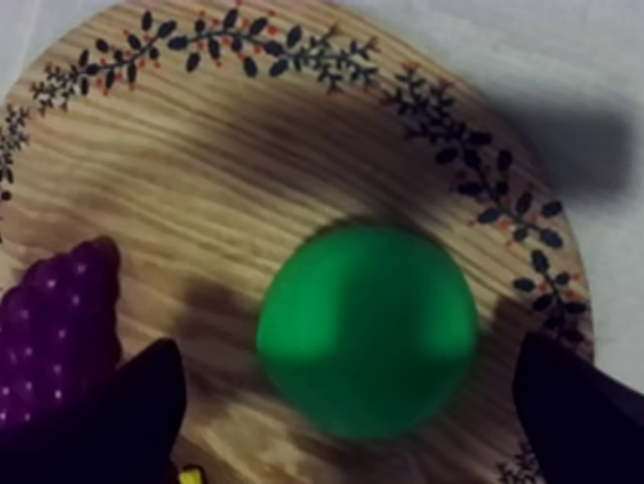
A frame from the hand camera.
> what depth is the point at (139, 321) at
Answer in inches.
8.6 inches
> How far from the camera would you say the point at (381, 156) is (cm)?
17.2 centimeters
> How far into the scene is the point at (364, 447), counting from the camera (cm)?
20.7 centimeters
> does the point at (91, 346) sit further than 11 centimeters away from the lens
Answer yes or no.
yes
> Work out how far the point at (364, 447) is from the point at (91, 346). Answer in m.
0.128 meters
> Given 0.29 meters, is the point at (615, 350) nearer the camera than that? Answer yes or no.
yes
